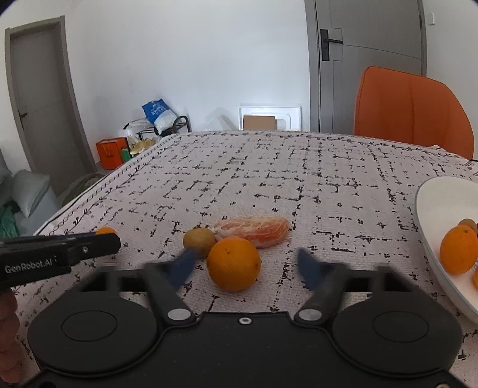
If air were blown at the white plate at (435, 198) from the outside inward toward the photo's middle, which way would the white plate at (435, 198) be pushed, right or left? Answer: left
For the quickest grab of the white plate at (435, 198), should the gripper parked at the right or left edge of the picture be used? Answer: right
